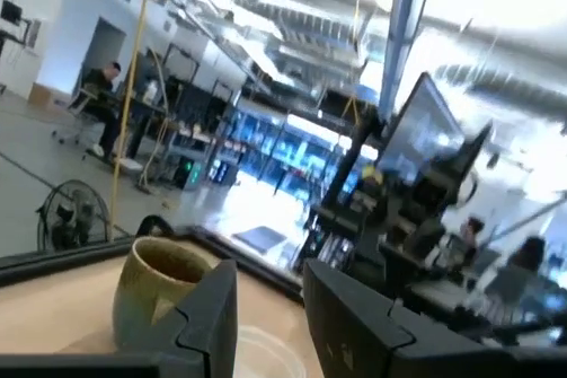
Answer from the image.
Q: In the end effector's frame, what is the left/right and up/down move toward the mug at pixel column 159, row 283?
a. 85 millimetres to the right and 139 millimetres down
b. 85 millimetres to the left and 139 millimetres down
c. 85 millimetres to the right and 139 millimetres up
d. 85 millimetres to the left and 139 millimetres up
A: b.
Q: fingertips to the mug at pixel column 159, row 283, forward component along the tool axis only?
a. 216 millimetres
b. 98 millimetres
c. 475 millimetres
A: a.
